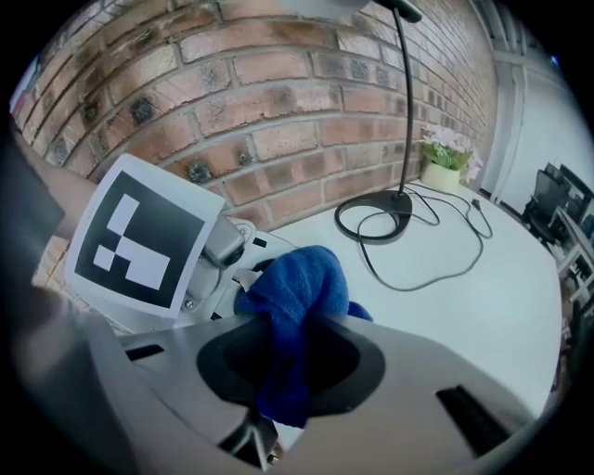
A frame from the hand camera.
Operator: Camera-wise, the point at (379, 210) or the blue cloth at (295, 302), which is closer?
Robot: blue cloth at (295, 302)
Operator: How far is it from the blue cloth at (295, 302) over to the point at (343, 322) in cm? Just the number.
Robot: 3.5
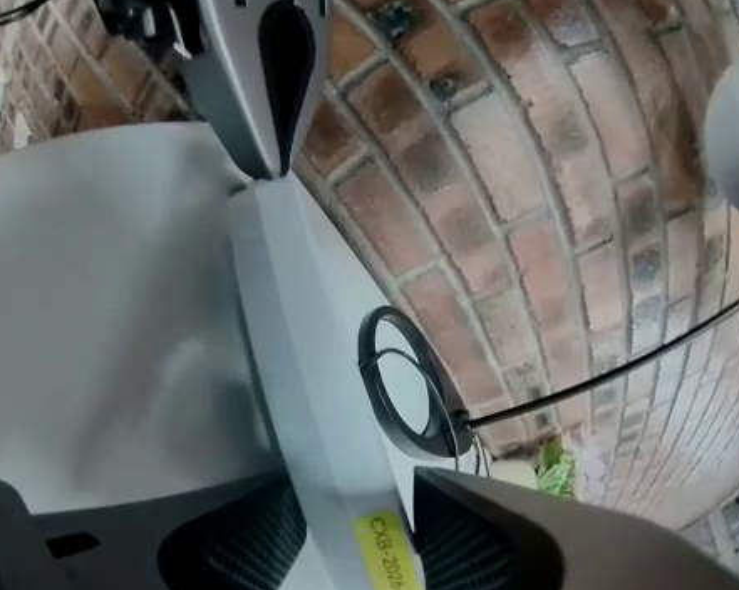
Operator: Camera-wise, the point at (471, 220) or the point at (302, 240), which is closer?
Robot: point at (302, 240)
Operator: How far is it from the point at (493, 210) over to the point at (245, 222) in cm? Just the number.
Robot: 21.3
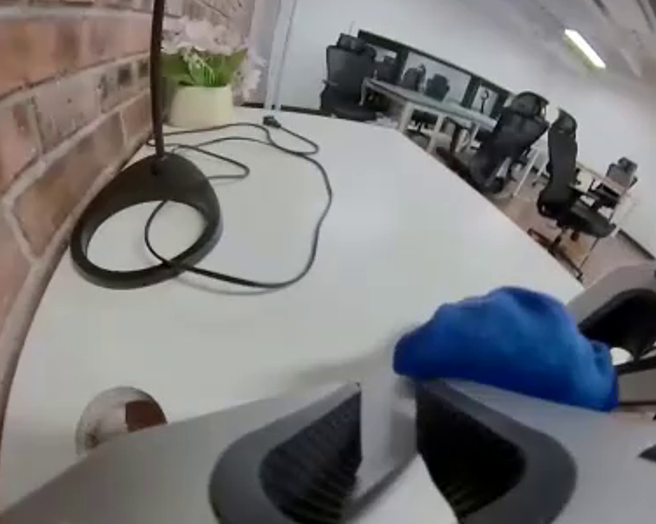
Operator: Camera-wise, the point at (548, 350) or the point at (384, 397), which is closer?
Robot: point at (548, 350)
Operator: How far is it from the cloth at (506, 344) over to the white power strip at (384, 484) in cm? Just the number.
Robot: 10.1
